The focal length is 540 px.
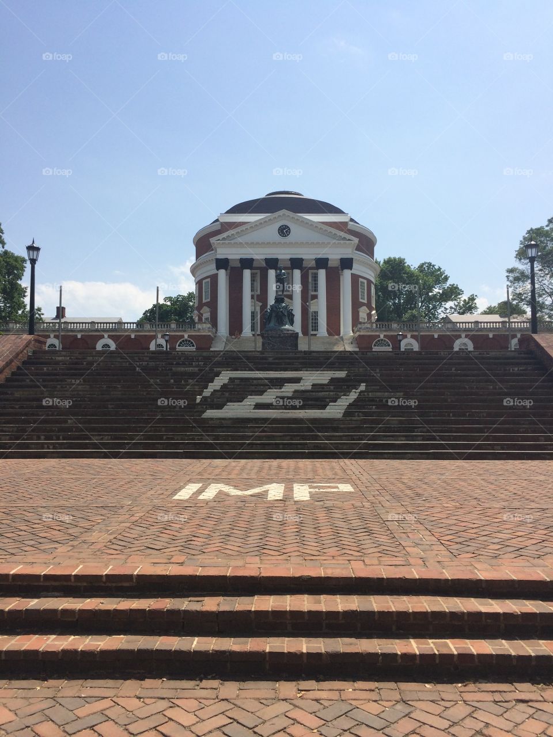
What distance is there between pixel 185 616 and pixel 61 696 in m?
1.06

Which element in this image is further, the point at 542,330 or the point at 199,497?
the point at 542,330

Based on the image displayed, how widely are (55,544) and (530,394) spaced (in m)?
15.6

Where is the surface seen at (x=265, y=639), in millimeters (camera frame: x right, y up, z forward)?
(-89, -2142, 4246)

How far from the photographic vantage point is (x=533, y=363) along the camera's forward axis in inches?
793

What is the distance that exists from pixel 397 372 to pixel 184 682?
16725mm

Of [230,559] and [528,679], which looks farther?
[230,559]

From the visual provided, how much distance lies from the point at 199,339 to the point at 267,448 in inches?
1307

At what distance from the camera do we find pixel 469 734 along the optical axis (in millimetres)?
3201

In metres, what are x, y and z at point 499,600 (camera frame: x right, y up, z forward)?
(1.94, -2.02, 4.68)

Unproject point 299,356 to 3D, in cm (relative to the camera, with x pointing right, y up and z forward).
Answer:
(96, 52, 2259)

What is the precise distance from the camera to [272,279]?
49.9m

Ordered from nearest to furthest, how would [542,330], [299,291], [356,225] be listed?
[542,330] → [299,291] → [356,225]

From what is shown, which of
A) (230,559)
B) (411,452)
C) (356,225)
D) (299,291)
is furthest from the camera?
(356,225)

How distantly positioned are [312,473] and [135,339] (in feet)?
121

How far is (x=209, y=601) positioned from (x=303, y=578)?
0.85 metres

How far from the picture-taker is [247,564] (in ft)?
16.9

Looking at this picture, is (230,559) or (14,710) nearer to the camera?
(14,710)

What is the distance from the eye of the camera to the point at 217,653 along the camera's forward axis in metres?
4.04

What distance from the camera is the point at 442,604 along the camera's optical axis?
455 cm

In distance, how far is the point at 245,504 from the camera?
7.96 m

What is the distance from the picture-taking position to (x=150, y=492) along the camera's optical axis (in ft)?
29.3

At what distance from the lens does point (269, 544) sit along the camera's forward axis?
5.83 metres
